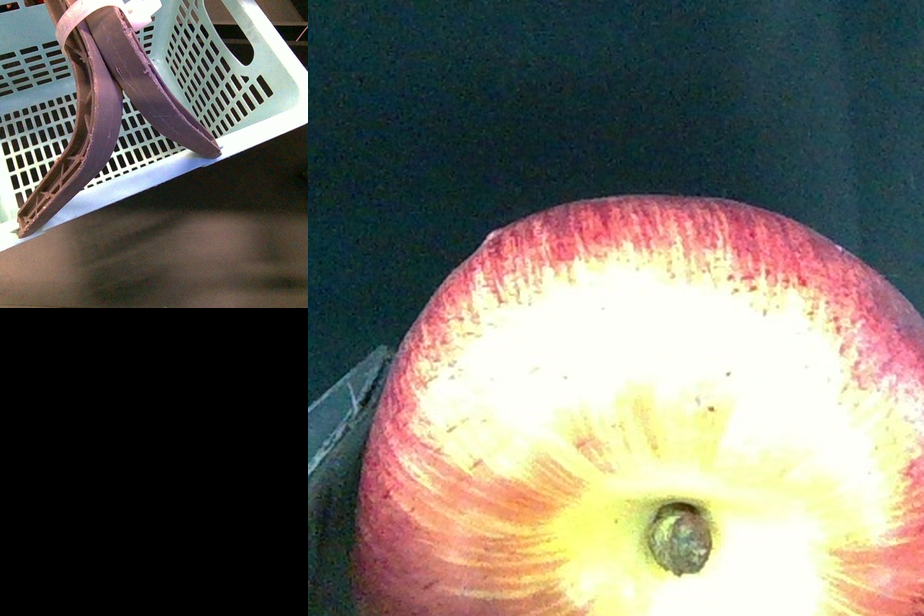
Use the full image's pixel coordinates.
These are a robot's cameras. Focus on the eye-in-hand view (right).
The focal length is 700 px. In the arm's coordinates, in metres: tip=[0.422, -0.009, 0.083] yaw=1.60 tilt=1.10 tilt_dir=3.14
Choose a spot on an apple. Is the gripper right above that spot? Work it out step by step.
Apple: pixel (679, 477)
Spot straight below the gripper: (664, 376)
Offset right in the picture ~ -0.003 m
Offset up in the picture ~ -0.019 m
Picture right, in the arm's axes = (cos(yaw), sin(yaw)) = (cos(1.60), sin(1.60)) = (-0.029, 1.000)
Picture up, in the arm's axes = (-sin(yaw), cos(yaw)) = (-1.000, -0.029)
Move = offset right * picture right + offset up * picture up = -0.003 * (-0.029, 1.000) + (-0.019) * (-1.000, -0.029) = (0.019, -0.002) m
Target = tip + move = (0.422, -0.009) + (0.019, -0.002) = (0.441, -0.011) m
Length of the move = sqrt(0.019**2 + (-0.002)**2) = 0.019 m
Lined up (within 0.02 m)? 0.019 < 0.02, so yes
